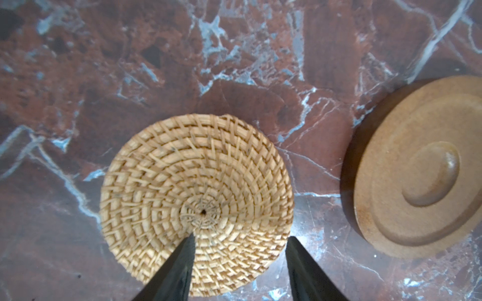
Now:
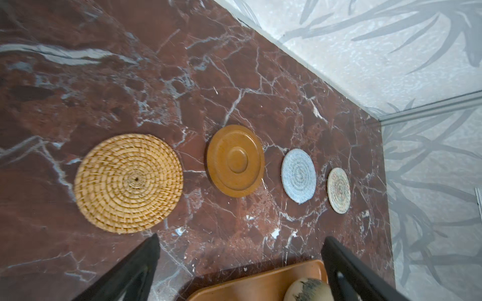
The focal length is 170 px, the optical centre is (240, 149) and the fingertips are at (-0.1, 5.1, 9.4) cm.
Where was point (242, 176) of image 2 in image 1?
[430, 215]
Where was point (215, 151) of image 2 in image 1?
[380, 157]
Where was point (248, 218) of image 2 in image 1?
[407, 284]
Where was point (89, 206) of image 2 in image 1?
[130, 255]
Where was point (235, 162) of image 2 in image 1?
[420, 180]
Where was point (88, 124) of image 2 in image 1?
[103, 96]
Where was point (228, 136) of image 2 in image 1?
[425, 114]
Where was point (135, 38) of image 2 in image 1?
out of view
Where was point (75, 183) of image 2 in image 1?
[102, 220]
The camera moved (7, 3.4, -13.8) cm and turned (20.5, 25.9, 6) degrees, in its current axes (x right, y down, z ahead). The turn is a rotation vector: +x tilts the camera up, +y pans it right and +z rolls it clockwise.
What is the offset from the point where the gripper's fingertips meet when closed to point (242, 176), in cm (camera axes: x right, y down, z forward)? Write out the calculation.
In image 1: (430, 215)
Lens distortion: small
Without the rotation = (430, 215) rotated by (-20.5, -25.9, -6) degrees = (333, 247)
Parallax in x = 333 - 242 = 91 px
Pixels from centre = 333 - 240 = 93 px
Depth = (focal length * move right - pixels from centre * move ahead) / parallax = (170 * 7 - 93 * (-13.8)) / 91 = (1190 - (-1283.4)) / 91 = 2473.4 / 91 = 27.2 cm
Right of the camera: about 0.4 cm
Down from the camera: about 4.1 cm
Offset = (right, down, depth) - fingertips = (0.4, 4.1, 27.2) - (-0.1, 5.1, 9.4) = (0.5, -1.0, 17.8) cm
Would the fingertips close on that exact spot? no
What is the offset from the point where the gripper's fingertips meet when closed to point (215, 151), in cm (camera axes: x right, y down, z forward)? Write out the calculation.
In image 1: (380, 157)
Lens distortion: small
Without the rotation = (380, 157) rotated by (-20.5, -25.9, -6) degrees = (288, 204)
Parallax in x = 288 - 215 = 73 px
Pixels from centre = 288 - 240 = 48 px
Depth = (focal length * move right - pixels from centre * move ahead) / parallax = (170 * 7 - 48 * (-13.8)) / 73 = (1190 - (-662.4)) / 73 = 1852.4 / 73 = 25.4 cm
Right of the camera = (x - centre x) * depth / focal length = (215 - 240) * 25.4 / 170 = -3.7 cm
Down from the camera = (y - centre y) * depth / focal length = (151 - 149) * 25.4 / 170 = 0.3 cm
Offset = (right, down, depth) - fingertips = (-3.7, 0.3, 25.4) - (-0.1, 5.1, 9.4) = (-3.6, -4.8, 16.0) cm
Would the fingertips close on that exact spot? no
